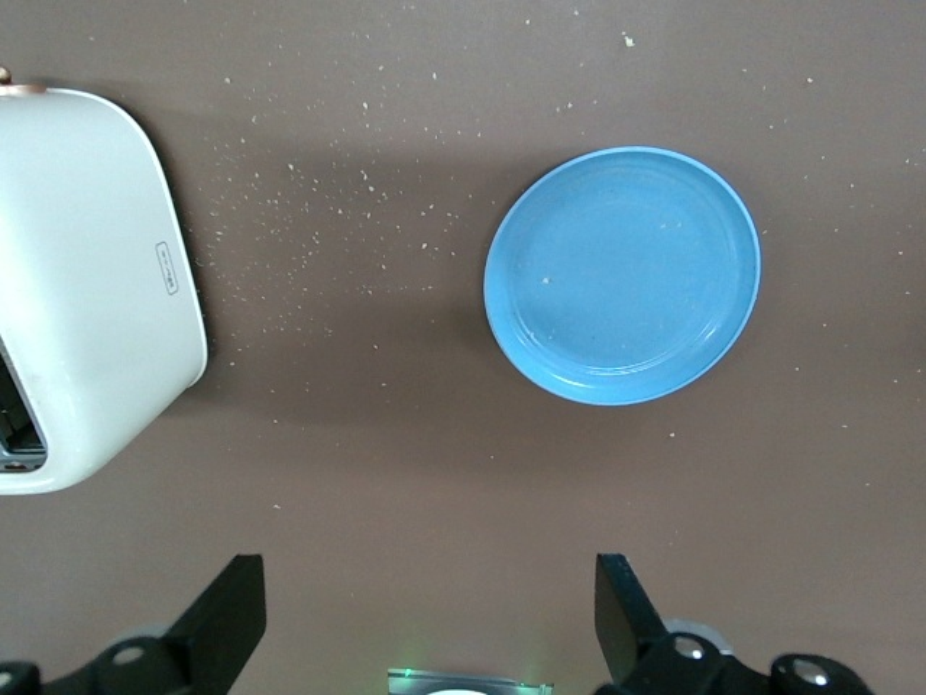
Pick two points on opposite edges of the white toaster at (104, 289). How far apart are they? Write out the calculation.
True span ≈ 24.2 cm
Opposite edges: (104, 99), (104, 465)
Span in the image = 465 - 99 = 366 px
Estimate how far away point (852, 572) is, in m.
0.553
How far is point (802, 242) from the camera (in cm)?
41.1
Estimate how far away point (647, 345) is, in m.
0.445
